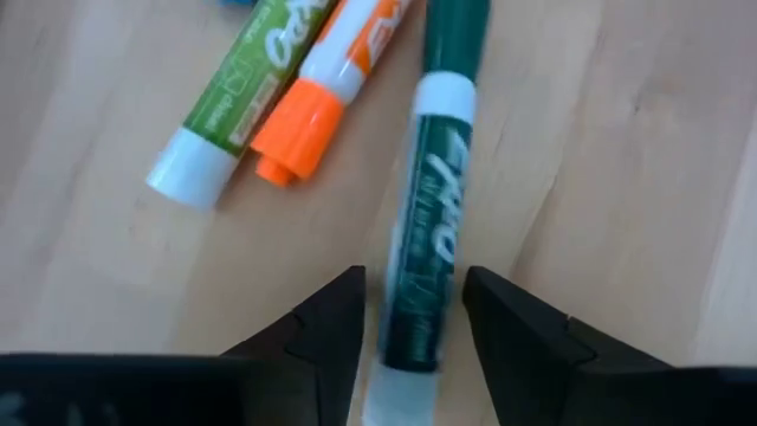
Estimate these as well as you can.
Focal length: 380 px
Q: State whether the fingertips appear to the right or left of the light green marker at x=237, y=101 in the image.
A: right
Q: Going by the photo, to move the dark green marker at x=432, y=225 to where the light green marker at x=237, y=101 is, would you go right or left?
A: left
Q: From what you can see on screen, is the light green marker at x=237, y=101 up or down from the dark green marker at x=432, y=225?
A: up
